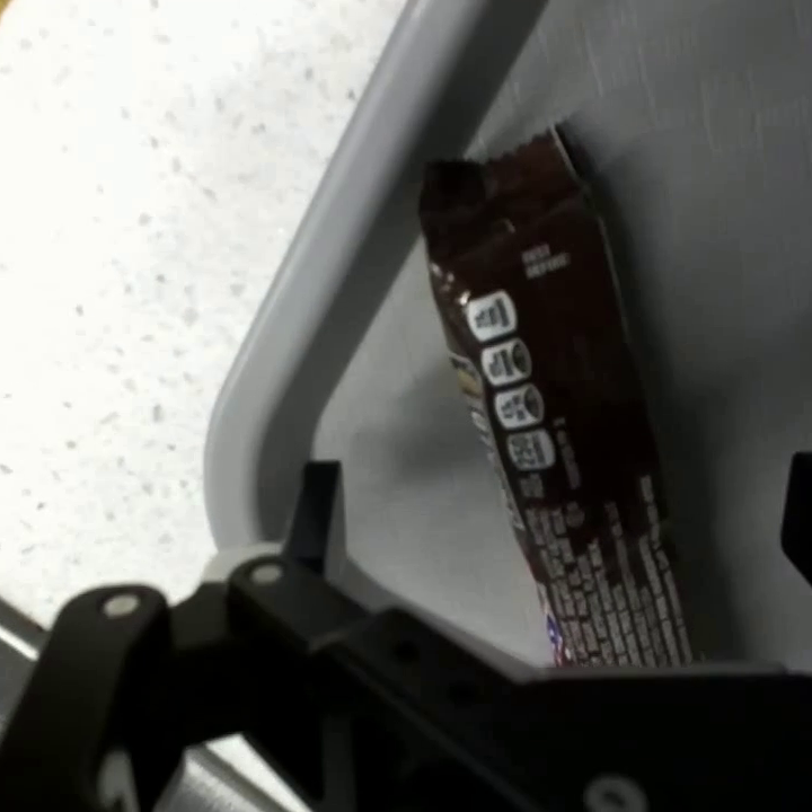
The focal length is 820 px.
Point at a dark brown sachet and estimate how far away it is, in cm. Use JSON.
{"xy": [561, 372], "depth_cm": 14.3}
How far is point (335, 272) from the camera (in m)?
0.15
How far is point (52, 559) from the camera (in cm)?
21.1
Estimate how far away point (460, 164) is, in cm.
14.2
